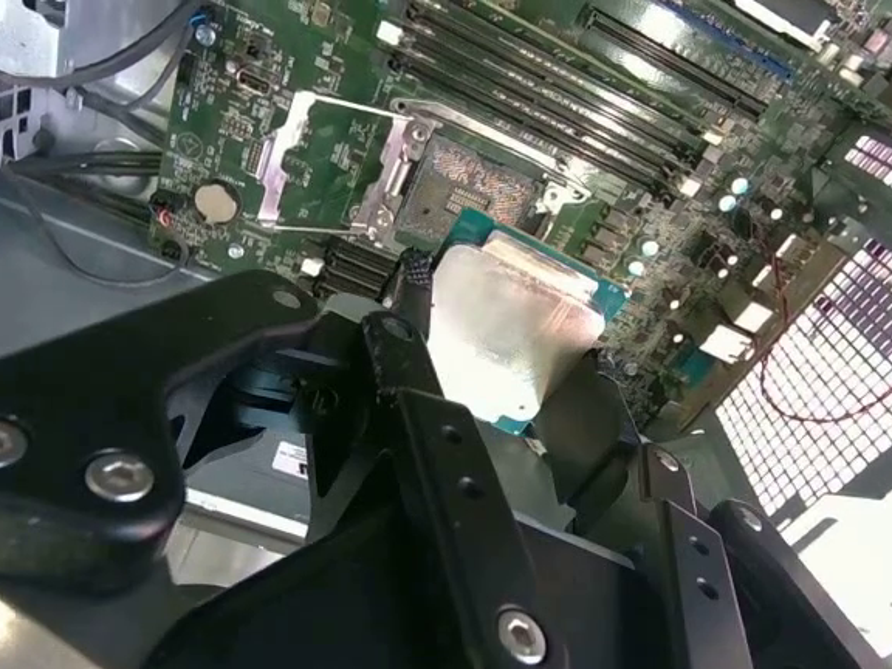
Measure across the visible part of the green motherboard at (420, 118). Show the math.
Real span: about 29.6 cm
Endpoints: (211, 43), (810, 258)
Span in the image = sqrt((810 - 211)^2 + (258 - 43)^2) = 636 px
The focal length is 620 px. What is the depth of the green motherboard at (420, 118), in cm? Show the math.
Distance from the camera = focal length * real span / span in the image = 620 * 29.6 / 636 = 28.9 cm
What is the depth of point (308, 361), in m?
0.10
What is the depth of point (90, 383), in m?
0.07
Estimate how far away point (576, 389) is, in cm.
14.8
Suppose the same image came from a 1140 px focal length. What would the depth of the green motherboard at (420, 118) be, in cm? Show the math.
Distance from the camera = focal length * real span / span in the image = 1140 * 29.6 / 636 = 53.1 cm
